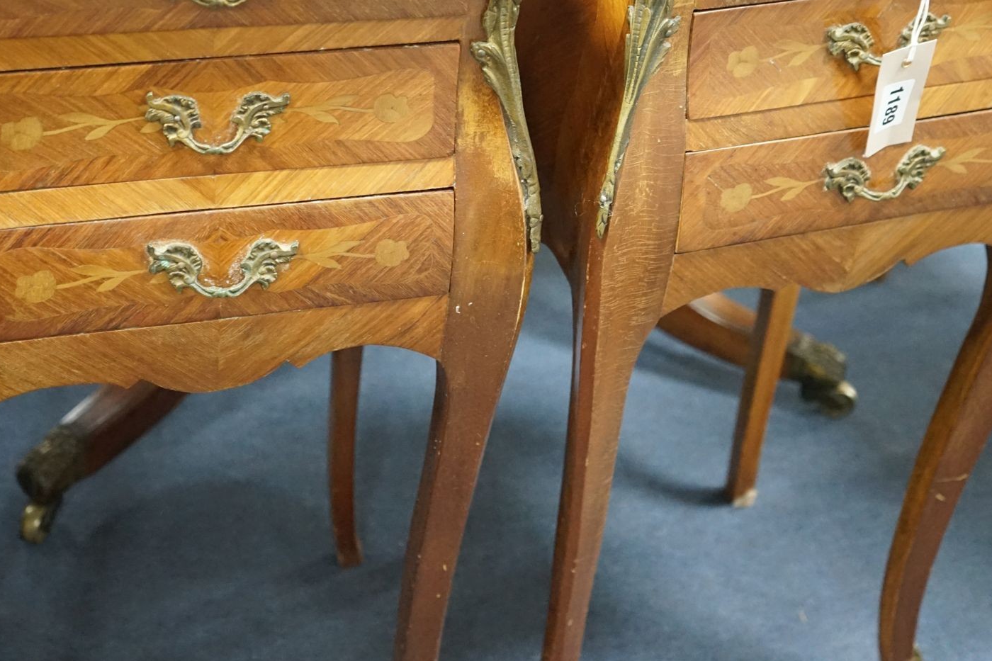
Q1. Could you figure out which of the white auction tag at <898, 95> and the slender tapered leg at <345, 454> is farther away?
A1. slender tapered leg

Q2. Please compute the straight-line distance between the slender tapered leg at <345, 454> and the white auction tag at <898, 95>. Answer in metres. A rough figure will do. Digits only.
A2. 0.5

